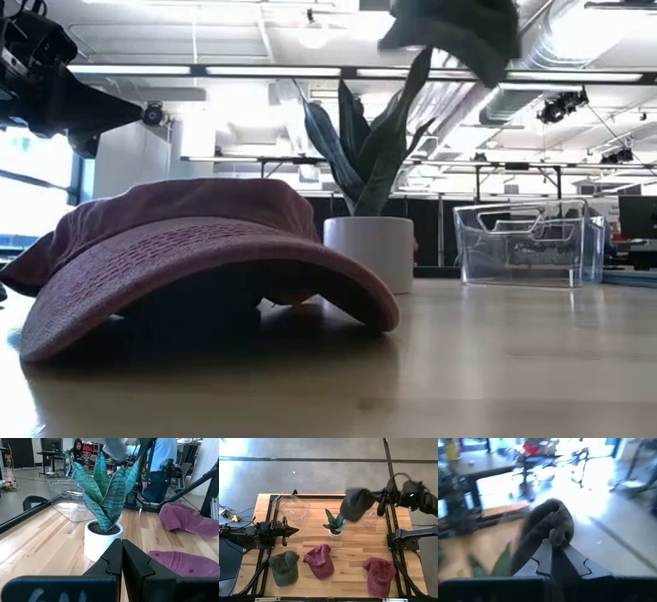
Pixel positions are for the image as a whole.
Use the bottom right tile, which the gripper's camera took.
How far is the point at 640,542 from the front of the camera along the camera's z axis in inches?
80.95

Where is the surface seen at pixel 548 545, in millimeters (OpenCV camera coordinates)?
(1, 16, 93)

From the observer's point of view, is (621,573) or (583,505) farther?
(583,505)

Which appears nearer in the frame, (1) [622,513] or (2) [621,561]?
(2) [621,561]

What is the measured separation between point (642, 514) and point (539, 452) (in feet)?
6.932

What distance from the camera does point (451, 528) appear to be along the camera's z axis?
72.2 cm

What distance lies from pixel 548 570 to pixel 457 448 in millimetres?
1466

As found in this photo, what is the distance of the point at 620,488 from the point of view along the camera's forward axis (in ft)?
11.304

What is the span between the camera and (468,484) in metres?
1.056

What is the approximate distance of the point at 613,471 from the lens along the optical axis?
431.2 centimetres

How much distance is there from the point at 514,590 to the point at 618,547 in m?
2.181

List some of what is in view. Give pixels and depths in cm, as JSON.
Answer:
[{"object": "grey-green hat", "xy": [557, 534], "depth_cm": 10.4}]

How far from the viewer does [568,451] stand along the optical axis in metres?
2.685

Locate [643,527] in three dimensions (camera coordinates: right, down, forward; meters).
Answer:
(1.505, 0.125, 2.341)

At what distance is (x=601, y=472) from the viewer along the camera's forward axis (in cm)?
425.7

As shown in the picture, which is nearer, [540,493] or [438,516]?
[438,516]

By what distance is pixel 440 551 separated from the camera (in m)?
0.581

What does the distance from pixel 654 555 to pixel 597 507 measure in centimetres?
118.7
